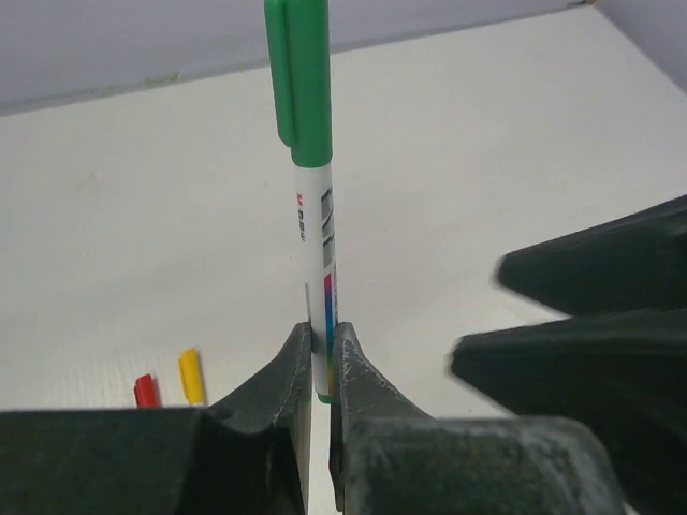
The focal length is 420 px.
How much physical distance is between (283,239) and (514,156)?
27.9cm

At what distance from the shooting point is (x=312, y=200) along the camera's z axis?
4.42 inches

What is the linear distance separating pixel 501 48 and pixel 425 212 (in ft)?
1.020

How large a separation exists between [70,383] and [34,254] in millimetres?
126

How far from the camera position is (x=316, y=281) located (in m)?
0.129

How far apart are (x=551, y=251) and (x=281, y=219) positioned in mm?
301

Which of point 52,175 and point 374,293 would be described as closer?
point 374,293

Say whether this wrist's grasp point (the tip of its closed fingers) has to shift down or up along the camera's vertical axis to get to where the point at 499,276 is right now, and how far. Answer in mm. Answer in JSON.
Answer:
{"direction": "up", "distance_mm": 20}

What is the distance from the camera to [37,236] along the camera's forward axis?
368 mm

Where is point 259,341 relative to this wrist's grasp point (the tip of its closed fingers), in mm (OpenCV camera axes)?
(-65, 41, 194)

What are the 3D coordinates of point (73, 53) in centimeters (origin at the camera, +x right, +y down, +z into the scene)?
(-29.2, -22.1, 43.8)

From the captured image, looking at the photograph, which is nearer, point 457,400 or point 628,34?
point 457,400

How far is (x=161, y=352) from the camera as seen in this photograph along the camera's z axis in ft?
1.085

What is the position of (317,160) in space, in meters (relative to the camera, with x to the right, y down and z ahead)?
(-0.008, -0.026, 0.106)

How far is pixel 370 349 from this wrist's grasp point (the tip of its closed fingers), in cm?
20.8

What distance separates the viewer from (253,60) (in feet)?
1.722

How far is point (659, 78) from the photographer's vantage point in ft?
1.858

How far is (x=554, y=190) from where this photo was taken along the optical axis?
1.481 feet

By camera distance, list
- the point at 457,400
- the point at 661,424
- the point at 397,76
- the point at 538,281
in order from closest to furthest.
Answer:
the point at 661,424, the point at 538,281, the point at 457,400, the point at 397,76

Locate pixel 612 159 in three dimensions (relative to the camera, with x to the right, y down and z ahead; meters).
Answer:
(0.308, -0.119, 0.482)

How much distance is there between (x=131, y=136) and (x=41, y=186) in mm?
97

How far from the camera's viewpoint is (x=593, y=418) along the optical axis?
9.4cm

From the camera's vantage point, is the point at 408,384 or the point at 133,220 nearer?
the point at 408,384

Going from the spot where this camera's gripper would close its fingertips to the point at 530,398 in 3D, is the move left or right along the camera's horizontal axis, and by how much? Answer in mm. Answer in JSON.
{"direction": "right", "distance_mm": 52}

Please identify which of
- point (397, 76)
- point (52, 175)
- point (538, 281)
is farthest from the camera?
point (397, 76)

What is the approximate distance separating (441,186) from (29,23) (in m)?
0.437

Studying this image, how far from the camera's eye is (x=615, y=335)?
8.3cm
